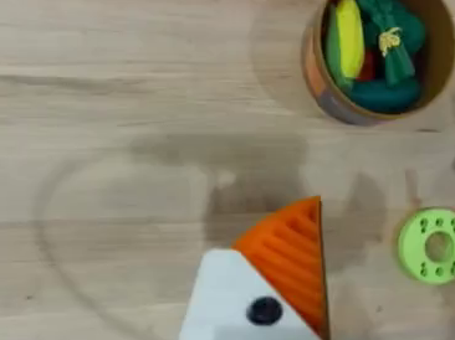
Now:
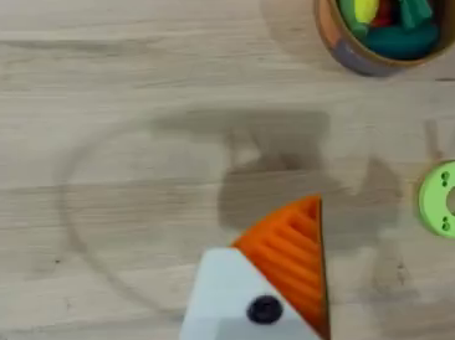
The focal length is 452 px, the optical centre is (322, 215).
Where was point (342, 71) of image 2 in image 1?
[326, 119]
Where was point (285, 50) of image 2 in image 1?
[271, 95]
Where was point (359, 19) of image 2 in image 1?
[345, 73]
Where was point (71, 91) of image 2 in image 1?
[55, 126]
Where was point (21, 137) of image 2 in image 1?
[0, 170]
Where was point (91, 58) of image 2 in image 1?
[78, 96]
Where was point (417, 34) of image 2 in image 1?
[399, 89]
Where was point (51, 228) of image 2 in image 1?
[24, 264]
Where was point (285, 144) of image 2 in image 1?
[267, 186]
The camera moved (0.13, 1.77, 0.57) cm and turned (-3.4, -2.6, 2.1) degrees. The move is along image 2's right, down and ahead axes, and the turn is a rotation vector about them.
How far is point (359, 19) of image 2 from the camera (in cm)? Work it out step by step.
In image 1: (345, 73)
Lens distortion: small
Corrected for the turn = (345, 73) rotated by (3.4, 2.6, -2.1) degrees = (360, 41)
Shift in y = 41 - 19 = 22 px
Pixels from centre = 41 - 215 = -174 px
Depth = (focal length * move down - pixels from centre * move ahead) / shift = (452 * 1.77 - (-174) * 0.57) / 22 = (800.04 - (-99.18)) / 22 = 899.22 / 22 = 40.9 cm
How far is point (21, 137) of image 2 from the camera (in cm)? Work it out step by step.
In image 1: (0, 170)
Lens distortion: small
Corrected for the turn = (0, 170) rotated by (3.4, 2.6, -2.1) degrees = (26, 156)
Shift in y = 156 - 137 = 19 px
Pixels from centre = 156 - 215 = -59 px
Depth = (focal length * move down - pixels from centre * move ahead) / shift = (452 * 1.77 - (-59) * 0.57) / 19 = (800.04 - (-33.63)) / 19 = 833.67 / 19 = 43.9 cm
